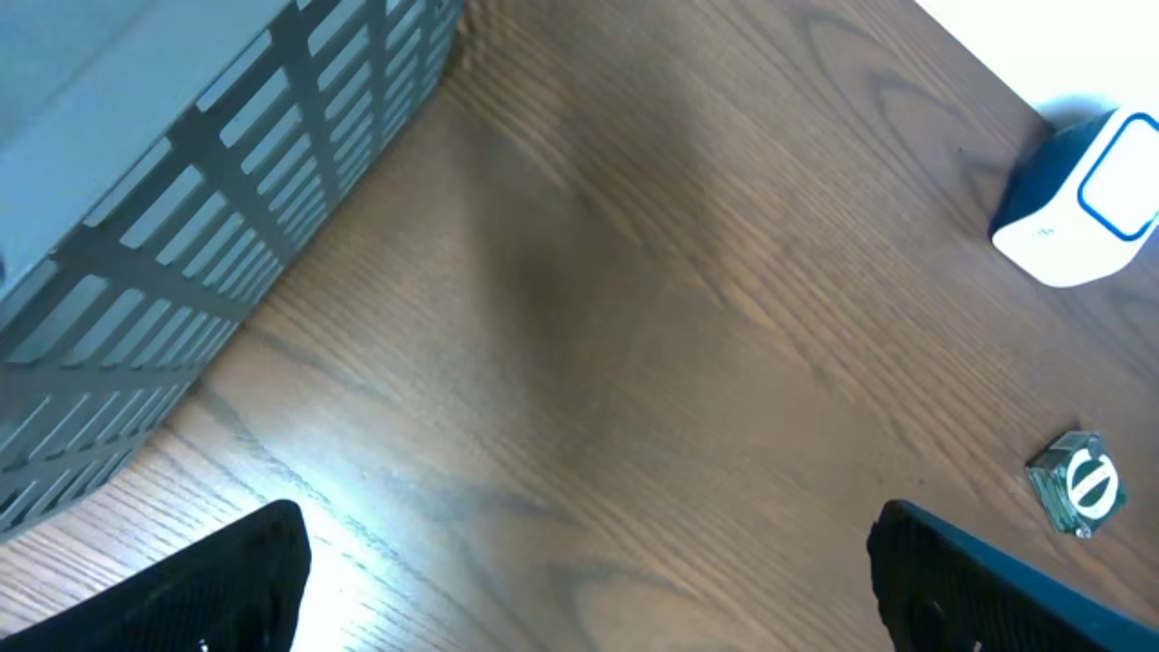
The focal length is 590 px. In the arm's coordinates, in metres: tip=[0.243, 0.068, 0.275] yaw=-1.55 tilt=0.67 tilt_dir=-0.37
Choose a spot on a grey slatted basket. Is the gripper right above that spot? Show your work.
Grey slatted basket: pixel (138, 292)
Where the gripper would land: (448, 447)
Offset right in the picture ≈ -0.111 m
Offset up in the picture ≈ 0.056 m
Picture right, in the arm's axes = (cos(yaw), sin(yaw)) = (cos(-1.55), sin(-1.55)) = (0.021, -1.000)
Picture up, in the arm's axes = (-sin(yaw), cos(yaw)) = (1.000, 0.021)
Move = offset right * picture right + offset up * picture up = -0.111 * (0.021, -1.000) + 0.056 * (1.000, 0.021) = (0.054, 0.112) m
Target = tip + move = (0.243, 0.068) + (0.054, 0.112) = (0.297, 0.180) m
Distance to move = sqrt(0.054^2 + 0.112^2) = 0.124 m
Lined up (within 0.02 m)? 0.124 >= 0.02, so no
